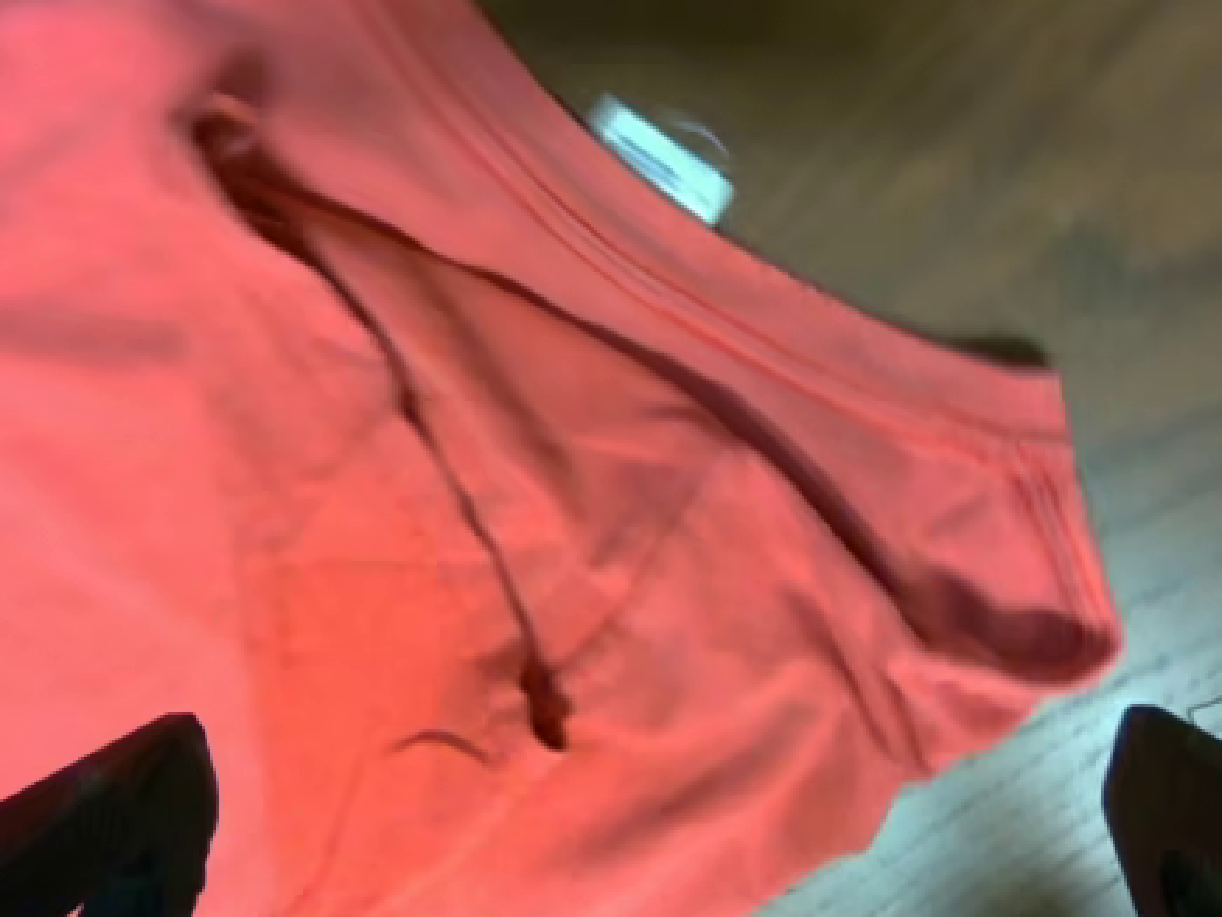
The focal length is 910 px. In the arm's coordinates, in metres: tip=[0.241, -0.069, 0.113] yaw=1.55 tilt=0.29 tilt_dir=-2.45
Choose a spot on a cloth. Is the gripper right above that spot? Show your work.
Cloth: at (584, 551)
Where the gripper would land: (757, 489)
Offset right in the picture ≈ -0.043 m
Offset up in the picture ≈ -0.018 m
Picture right, in the arm's axes = (cos(yaw), sin(yaw)) = (cos(1.55), sin(1.55)) = (0.021, 1.000)
Picture up, in the arm's axes = (-sin(yaw), cos(yaw)) = (-1.000, 0.021)
Move = offset right * picture right + offset up * picture up = -0.043 * (0.021, 1.000) + (-0.018) * (-1.000, 0.021) = (0.017, -0.043) m
New position = tip + move = (0.241, -0.069) + (0.017, -0.043) = (0.258, -0.112) m
Length of the move = sqrt(0.017^2 + (-0.043)^2) = 0.046 m
Lined up (within 0.02 m)? 0.046 >= 0.02, so no
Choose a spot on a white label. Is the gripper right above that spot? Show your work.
White label: at (671, 166)
Where the gripper would land: (757, 489)
Offset right in the picture ≈ -0.021 m
Offset up in the picture ≈ 0.075 m
Picture right, in the arm's axes = (cos(yaw), sin(yaw)) = (cos(1.55), sin(1.55)) = (0.021, 1.000)
Picture up, in the arm's axes = (-sin(yaw), cos(yaw)) = (-1.000, 0.021)
Move = offset right * picture right + offset up * picture up = -0.021 * (0.021, 1.000) + 0.075 * (-1.000, 0.021) = (-0.075, -0.019) m
New position = tip + move = (0.241, -0.069) + (-0.075, -0.019) = (0.166, -0.088) m
Length of the move = sqrt((-0.075)^2 + (-0.019)^2) = 0.077 m
Lined up (within 0.02 m)? 0.077 >= 0.02, so no
